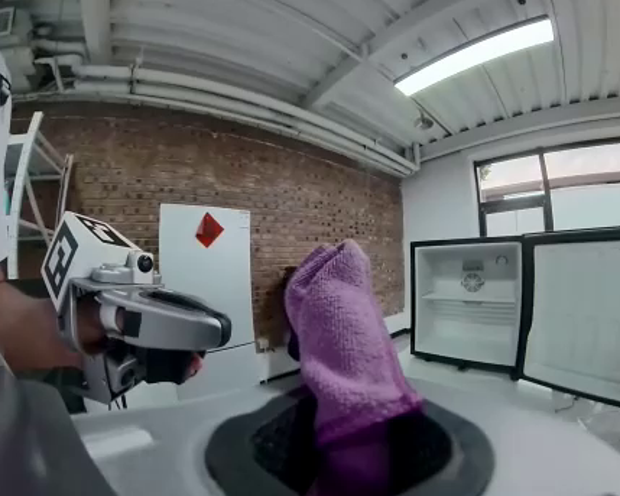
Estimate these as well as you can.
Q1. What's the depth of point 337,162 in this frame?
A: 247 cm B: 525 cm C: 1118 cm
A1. A

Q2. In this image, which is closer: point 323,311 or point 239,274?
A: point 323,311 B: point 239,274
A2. A

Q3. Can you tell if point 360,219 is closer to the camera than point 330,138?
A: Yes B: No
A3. B

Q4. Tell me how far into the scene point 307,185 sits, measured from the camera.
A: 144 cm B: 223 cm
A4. B

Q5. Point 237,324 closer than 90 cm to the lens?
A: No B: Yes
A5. A

